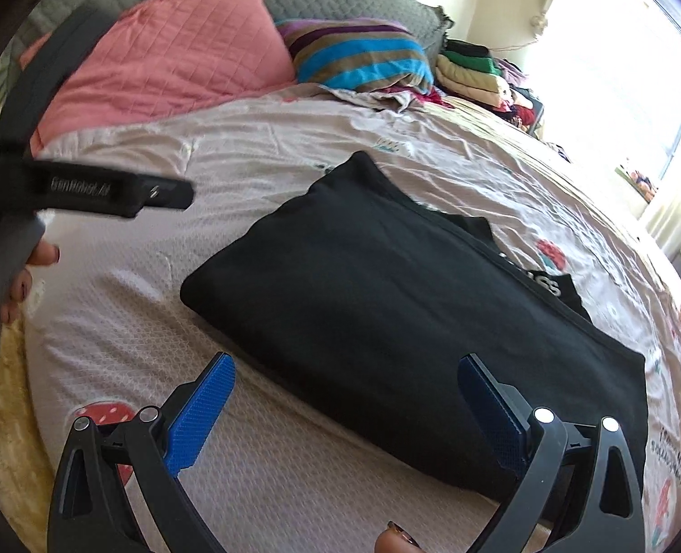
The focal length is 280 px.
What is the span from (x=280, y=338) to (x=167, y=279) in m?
0.102

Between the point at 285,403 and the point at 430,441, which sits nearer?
the point at 430,441

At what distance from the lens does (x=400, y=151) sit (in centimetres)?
39.7

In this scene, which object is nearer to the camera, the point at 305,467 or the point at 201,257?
the point at 305,467

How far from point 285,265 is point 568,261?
0.402 m

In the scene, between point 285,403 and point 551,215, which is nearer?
point 285,403

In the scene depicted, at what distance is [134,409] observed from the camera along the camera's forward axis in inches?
4.18

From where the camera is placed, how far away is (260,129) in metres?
0.376

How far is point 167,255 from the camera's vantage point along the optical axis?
0.593 feet

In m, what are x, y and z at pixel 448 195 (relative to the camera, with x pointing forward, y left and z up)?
(0.323, -0.138, 0.103)

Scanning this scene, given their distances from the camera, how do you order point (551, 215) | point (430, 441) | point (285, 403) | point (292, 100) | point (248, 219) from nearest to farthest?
point (430, 441) → point (285, 403) → point (248, 219) → point (551, 215) → point (292, 100)

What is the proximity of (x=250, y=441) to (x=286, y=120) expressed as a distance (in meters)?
0.458

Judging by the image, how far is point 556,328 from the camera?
187 millimetres

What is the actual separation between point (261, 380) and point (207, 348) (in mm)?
37

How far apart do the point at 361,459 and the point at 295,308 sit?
87 millimetres

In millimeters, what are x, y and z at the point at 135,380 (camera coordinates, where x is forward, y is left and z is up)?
(117, 116, -58)

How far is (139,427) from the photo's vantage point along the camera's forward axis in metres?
0.054

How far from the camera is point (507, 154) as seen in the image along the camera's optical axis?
511 millimetres

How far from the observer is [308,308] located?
0.475ft

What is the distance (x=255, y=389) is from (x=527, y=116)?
2.416 meters

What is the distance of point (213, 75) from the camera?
447mm

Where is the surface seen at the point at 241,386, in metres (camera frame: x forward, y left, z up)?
(0.133, 0.053, -0.059)

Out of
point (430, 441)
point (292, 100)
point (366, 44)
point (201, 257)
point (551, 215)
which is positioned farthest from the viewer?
point (366, 44)
